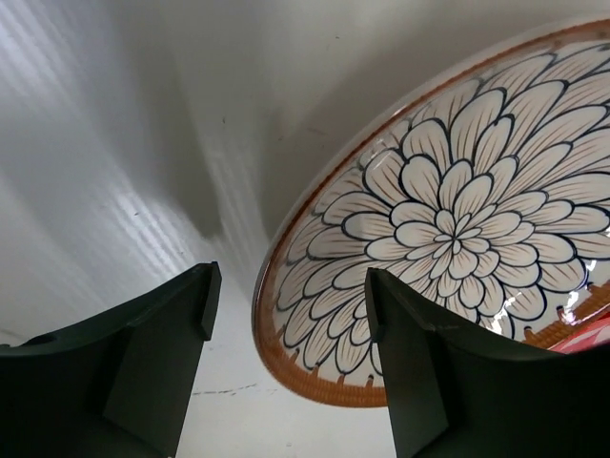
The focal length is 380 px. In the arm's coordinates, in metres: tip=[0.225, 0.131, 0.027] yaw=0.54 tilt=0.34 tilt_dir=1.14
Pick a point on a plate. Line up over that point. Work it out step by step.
Plate: at (473, 195)
Spot straight below the gripper: (289, 274)
Offset right in the picture ≈ 0.085 m
Offset up in the picture ≈ 0.017 m
Picture right, in the arm's axes = (cos(yaw), sin(yaw)) = (cos(0.54), sin(0.54)) = (0.858, 0.514)
Picture up, in the arm's axes = (-sin(yaw), cos(yaw)) = (-0.514, 0.858)
Move = offset right · picture right + offset up · picture up = 0.085 · (0.858, 0.514) + 0.017 · (-0.514, 0.858) = (0.064, 0.058) m
New position = tip + move = (0.225, 0.131) + (0.064, 0.058) = (0.289, 0.189) m
Distance to move = √(0.064² + 0.058²) = 0.086 m
Lined up before the move (within 0.02 m)? 0.086 ≥ 0.02, so no
